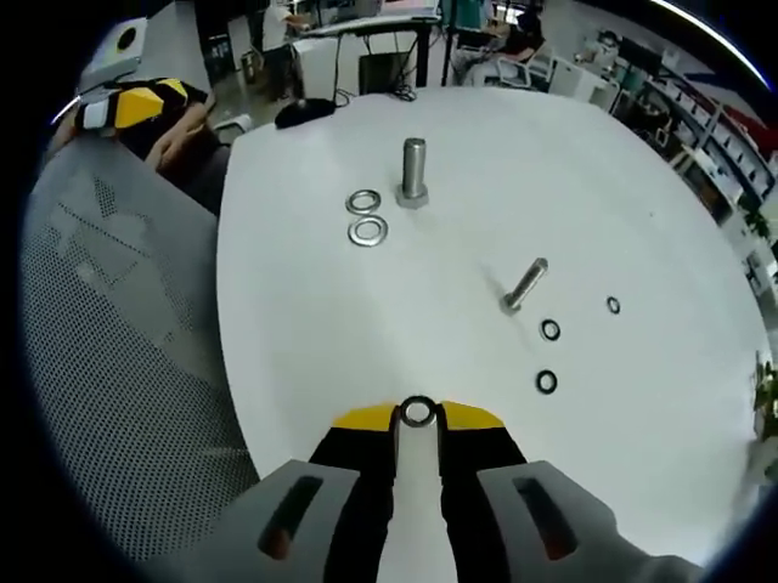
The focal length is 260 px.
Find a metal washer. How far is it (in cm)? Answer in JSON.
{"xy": [366, 242], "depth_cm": 22.1}
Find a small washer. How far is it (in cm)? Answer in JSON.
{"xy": [371, 197], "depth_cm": 25.0}
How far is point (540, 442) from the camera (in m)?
0.143
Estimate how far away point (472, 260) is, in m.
0.214
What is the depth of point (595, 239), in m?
0.234
